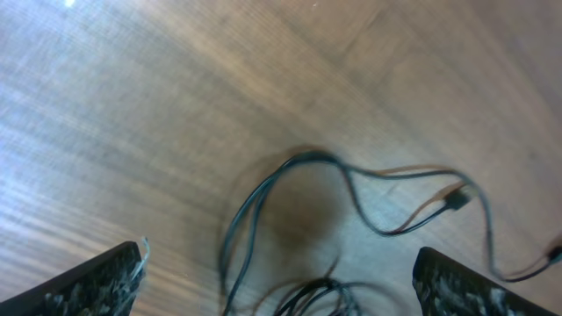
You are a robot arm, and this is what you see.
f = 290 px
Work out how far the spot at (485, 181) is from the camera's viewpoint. Its depth is about 26.6 cm.
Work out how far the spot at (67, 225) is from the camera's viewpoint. Its depth is about 17.6 cm.
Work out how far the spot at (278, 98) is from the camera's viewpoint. Its depth is about 19.2 cm.
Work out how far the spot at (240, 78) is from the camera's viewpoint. Its depth is about 18.1 cm.
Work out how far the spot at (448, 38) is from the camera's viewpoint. Its depth is about 21.5 cm.
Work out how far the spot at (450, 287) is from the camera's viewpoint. Its depth is about 7.6 cm.
